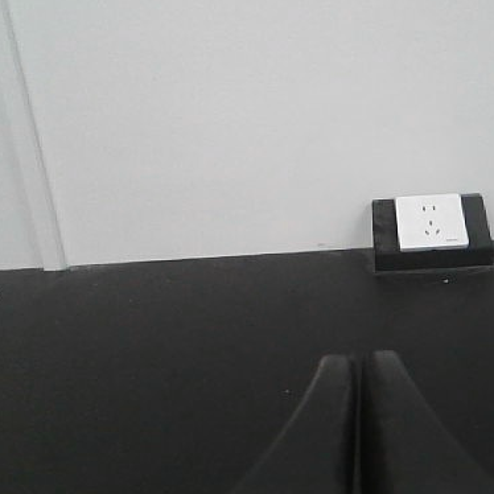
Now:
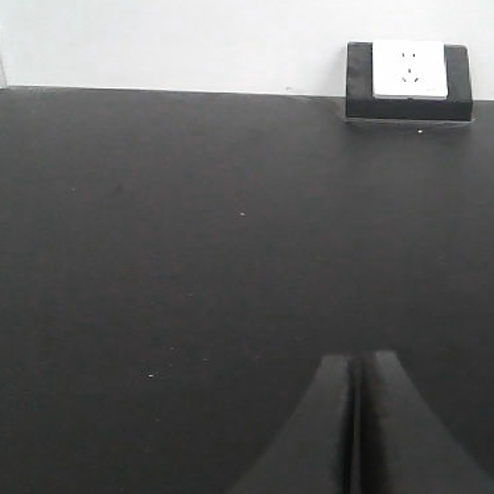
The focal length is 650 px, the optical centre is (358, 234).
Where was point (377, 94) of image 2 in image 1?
[402, 248]
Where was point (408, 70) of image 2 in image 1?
[430, 223]
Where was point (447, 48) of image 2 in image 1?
[463, 198]
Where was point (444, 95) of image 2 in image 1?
[465, 244]
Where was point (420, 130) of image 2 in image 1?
[446, 279]
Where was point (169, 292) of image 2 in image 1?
[226, 484]
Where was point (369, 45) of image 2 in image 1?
[391, 202]
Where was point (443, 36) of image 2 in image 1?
[459, 187]
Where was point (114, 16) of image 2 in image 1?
[161, 198]
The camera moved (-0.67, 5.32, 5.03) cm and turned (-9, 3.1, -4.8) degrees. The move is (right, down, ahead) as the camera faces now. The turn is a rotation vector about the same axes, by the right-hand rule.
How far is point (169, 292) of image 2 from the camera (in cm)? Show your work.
Match in image 1: (226, 484)
Lens distortion: small
Without the rotation = (226, 484) rotated by (9, -3.1, 4.8) degrees = (180, 362)
Shift in y = 362 − 292 = 70 px
Pixels from centre = 362 − 234 = 128 px
Depth = (focal length × move down − pixels from centre × move ahead) ÷ shift = (650 × 5.32 − 128 × 5.03) ÷ 70 = (3458 − 643.84) ÷ 70 = 2814.16 ÷ 70 = 40.2 cm
